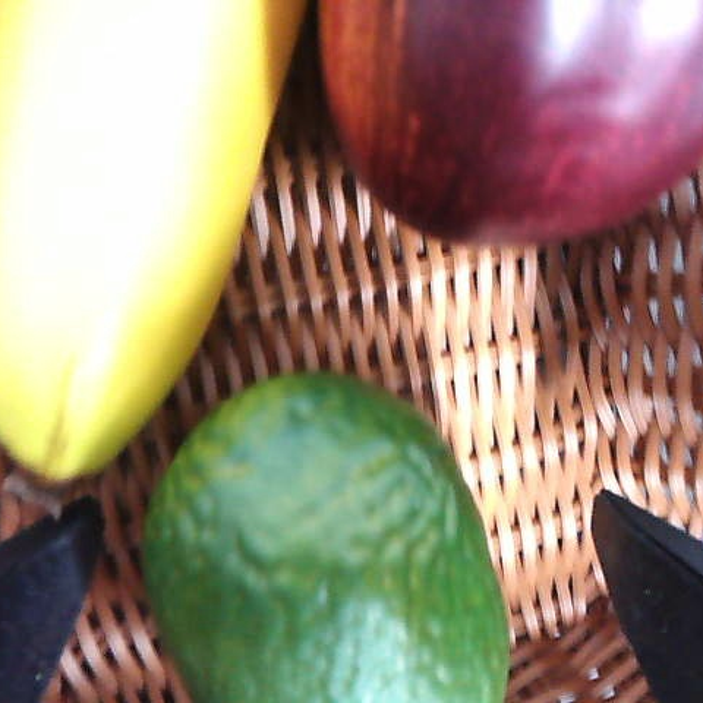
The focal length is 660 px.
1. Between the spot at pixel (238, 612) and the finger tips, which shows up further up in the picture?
the finger tips
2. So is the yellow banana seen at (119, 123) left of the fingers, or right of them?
left
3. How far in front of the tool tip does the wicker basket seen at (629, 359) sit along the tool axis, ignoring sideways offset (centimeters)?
2.8 centimeters
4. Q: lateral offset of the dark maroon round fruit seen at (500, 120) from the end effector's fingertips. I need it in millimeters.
right by 17 millimeters
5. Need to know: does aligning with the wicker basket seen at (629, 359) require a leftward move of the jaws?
no
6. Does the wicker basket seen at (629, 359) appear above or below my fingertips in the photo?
above
